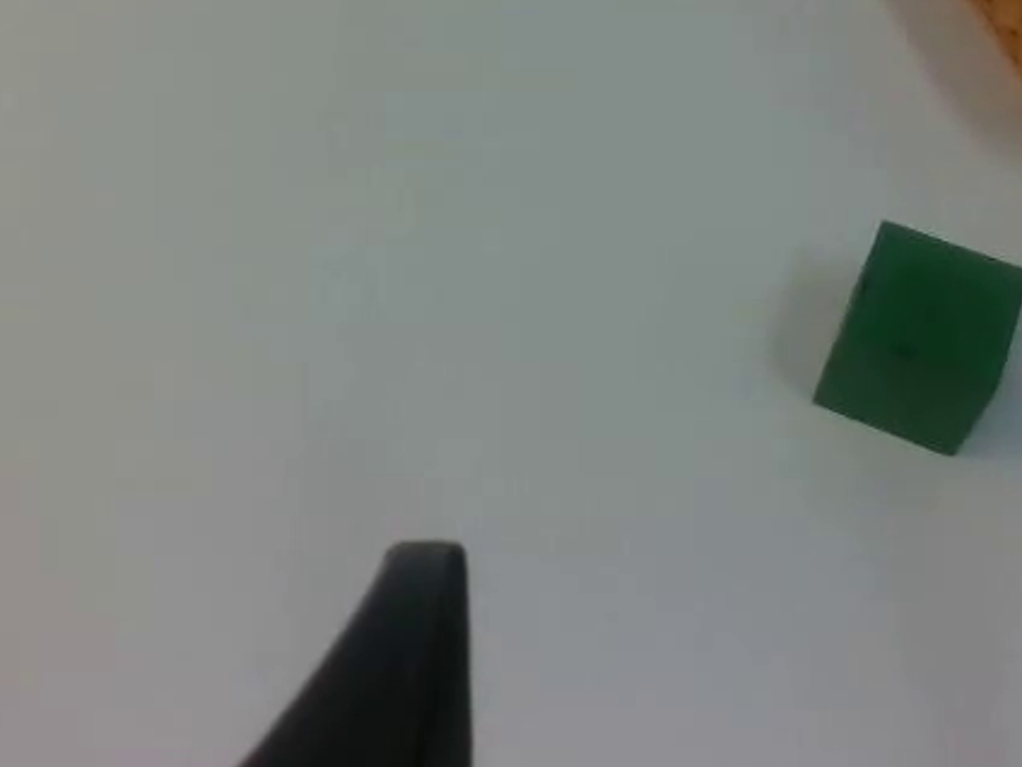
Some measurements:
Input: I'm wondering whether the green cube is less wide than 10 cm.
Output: Yes
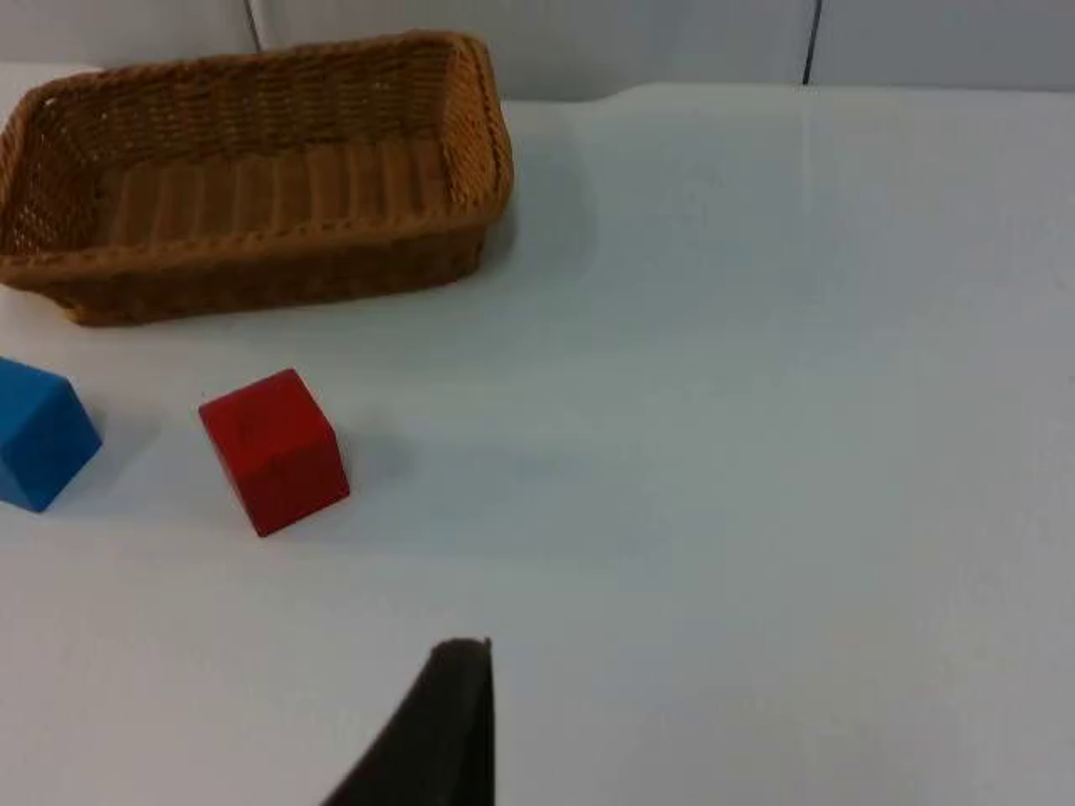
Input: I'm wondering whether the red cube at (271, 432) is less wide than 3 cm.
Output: No
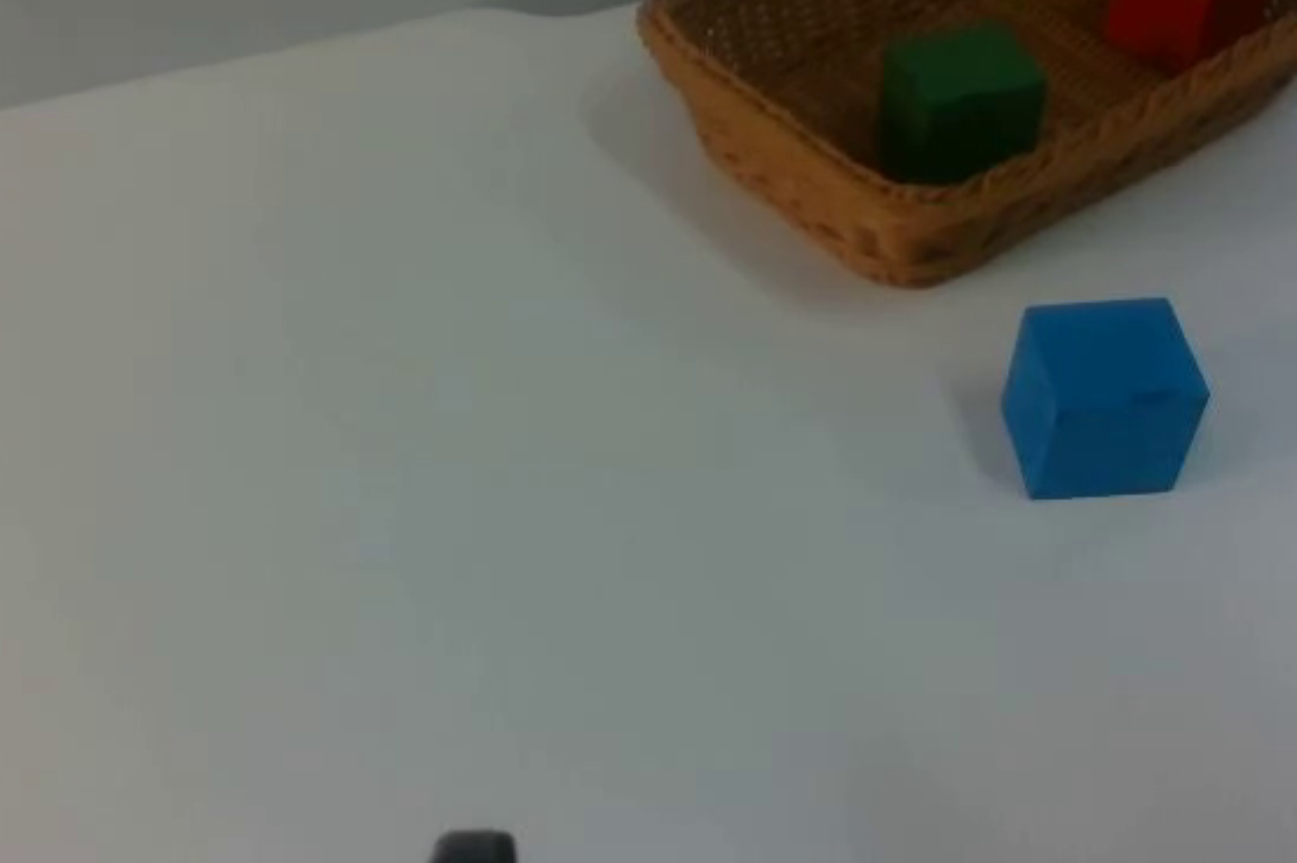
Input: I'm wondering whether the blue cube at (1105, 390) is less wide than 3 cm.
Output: No
